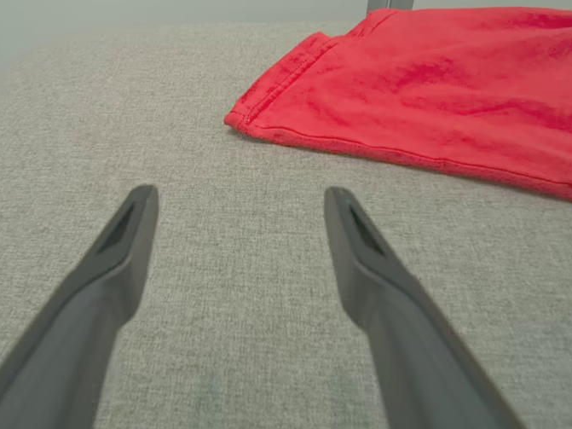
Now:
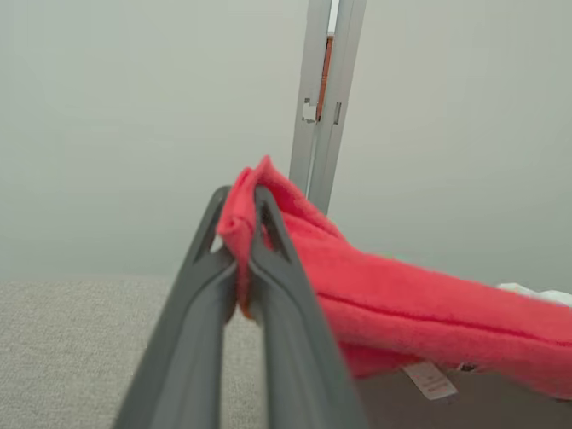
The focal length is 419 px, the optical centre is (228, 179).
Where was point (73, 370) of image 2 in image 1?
[187, 62]
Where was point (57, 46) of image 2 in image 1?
out of view
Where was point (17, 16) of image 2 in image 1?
out of view
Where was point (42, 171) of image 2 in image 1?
out of view
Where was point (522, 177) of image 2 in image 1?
out of view
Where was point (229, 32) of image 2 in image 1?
out of view
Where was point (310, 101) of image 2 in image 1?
out of view
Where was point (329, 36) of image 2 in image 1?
out of view
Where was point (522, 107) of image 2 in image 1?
out of view
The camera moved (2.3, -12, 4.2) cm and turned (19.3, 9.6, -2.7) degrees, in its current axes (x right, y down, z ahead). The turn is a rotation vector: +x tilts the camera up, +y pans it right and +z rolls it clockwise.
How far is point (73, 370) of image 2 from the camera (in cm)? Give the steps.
In image 1: (187, 62)
Lens distortion: small
Without the rotation = (187, 62) rotated by (-19.3, -9.6, 2.7) degrees = (119, 202)
Shift in y = 202 - 370 = -168 px
Pixels from centre = 202 - 179 = 23 px
Depth = (focal length * move down - pixels from centre * move ahead) / shift = (419 * (-12) - 23 * 4.2) / (-168) = (-5028 - 96.6) / (-168) = -5124.6 / (-168) = 30.5 cm
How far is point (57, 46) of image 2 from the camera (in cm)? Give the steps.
In image 1: out of view, so can't triangulate
Depth ~ 61.3 cm
